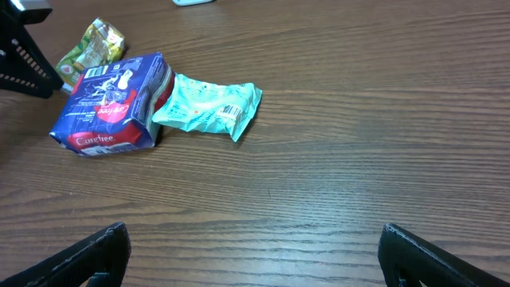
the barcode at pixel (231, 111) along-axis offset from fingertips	8 in.
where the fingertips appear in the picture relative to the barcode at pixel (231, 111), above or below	Below.
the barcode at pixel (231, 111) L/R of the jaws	Left.
